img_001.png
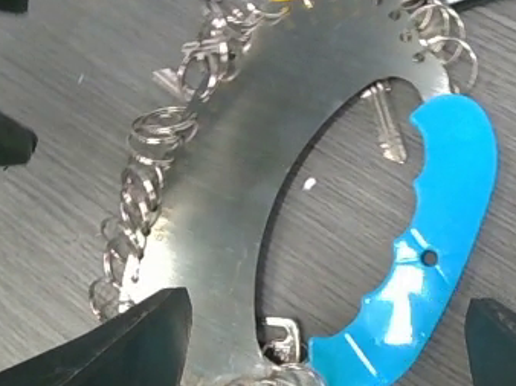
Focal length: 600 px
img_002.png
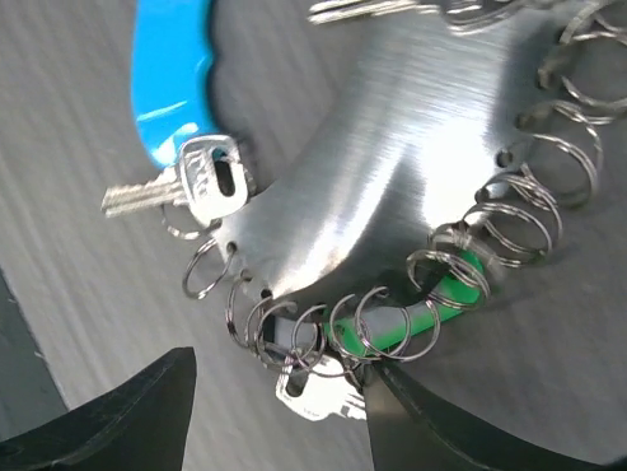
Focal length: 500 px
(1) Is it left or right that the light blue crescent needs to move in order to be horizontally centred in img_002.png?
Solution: Right.
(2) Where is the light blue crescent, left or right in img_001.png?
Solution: Right.
